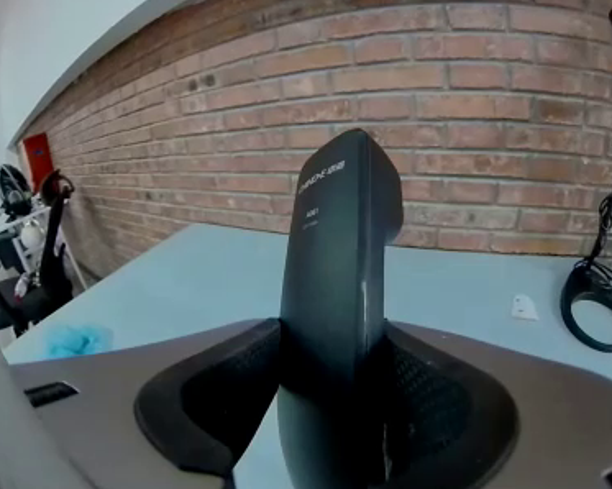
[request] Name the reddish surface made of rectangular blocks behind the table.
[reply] It is a brick wall.
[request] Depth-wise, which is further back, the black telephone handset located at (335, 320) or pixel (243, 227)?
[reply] I'd go with pixel (243, 227).
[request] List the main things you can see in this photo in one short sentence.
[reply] A black handset-like device held between two gripper fingers, a pale blue table, a brick wall, a crumpled light blue item, a black ring-shaped object with a cable, a small white piece and a black chair are in view.
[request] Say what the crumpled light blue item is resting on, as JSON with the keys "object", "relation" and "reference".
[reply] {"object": "crumpled light blue item", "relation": "on", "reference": "table"}
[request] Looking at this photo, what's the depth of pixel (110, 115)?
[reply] I'd say 84.3 cm.
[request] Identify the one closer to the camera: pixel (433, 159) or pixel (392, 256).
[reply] That's pixel (433, 159).
